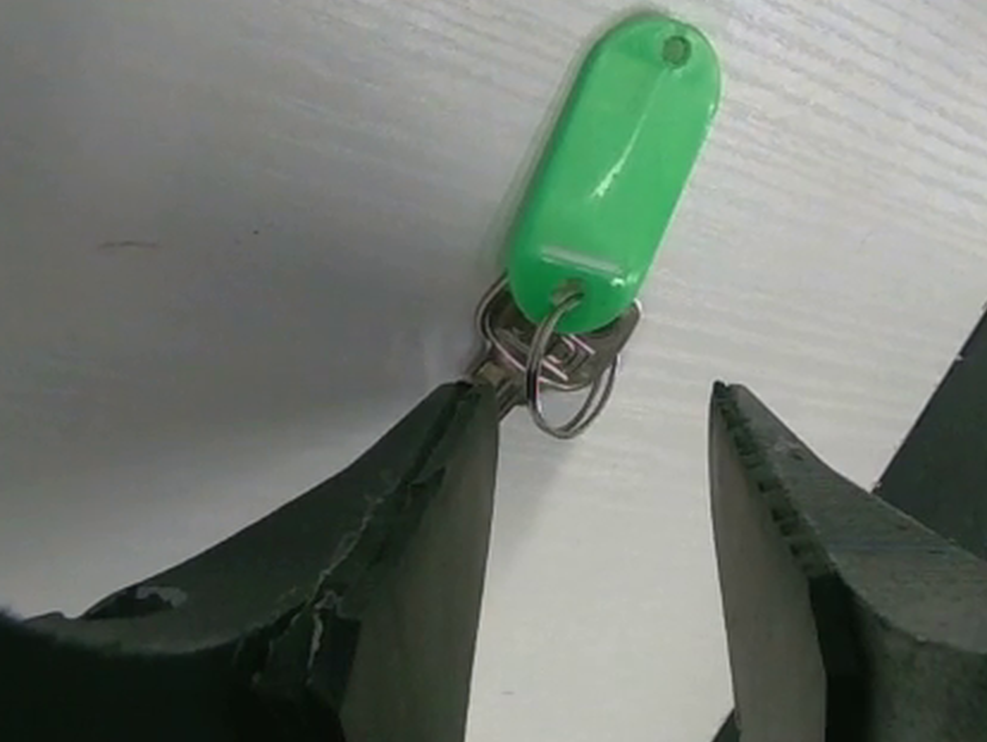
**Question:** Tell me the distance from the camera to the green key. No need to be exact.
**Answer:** approximately 6 inches

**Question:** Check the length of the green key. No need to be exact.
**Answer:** approximately 2 inches

